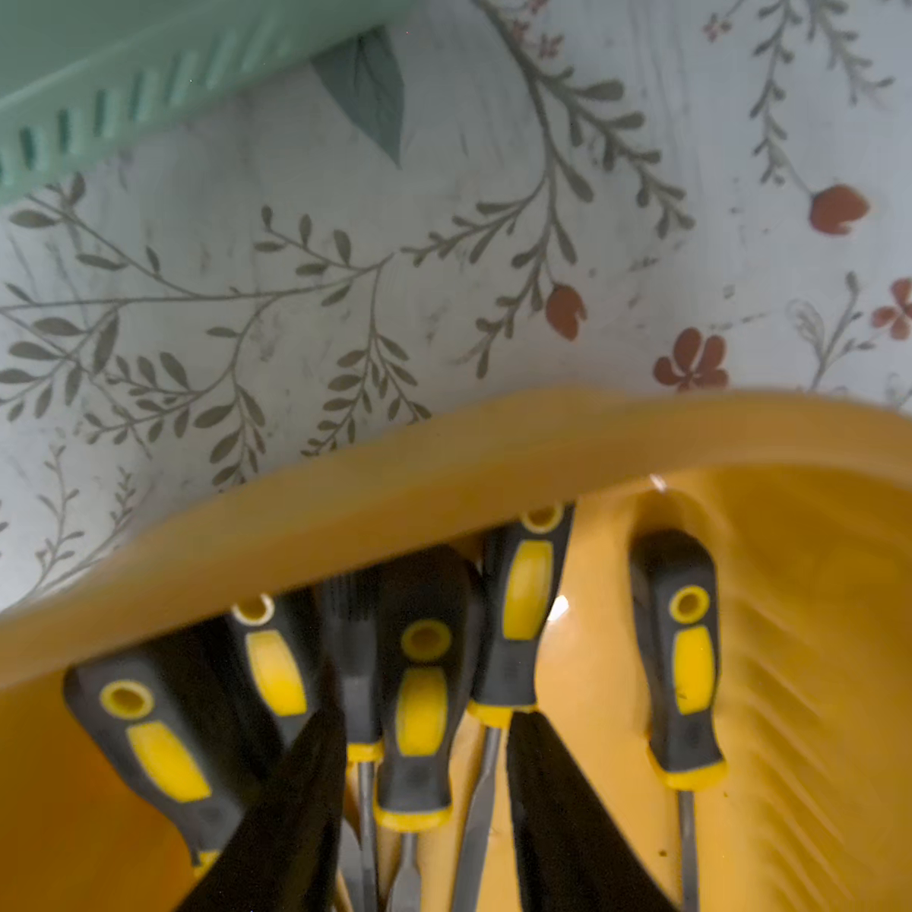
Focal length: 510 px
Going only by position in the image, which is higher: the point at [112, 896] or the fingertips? In the image, the fingertips appear higher than the point at [112, 896].
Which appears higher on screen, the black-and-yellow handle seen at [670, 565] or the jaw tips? The black-and-yellow handle seen at [670, 565] is higher in the photo.
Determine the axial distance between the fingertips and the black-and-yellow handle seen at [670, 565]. Looks like 24 mm.
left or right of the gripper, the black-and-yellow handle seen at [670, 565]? Right, no doubt.
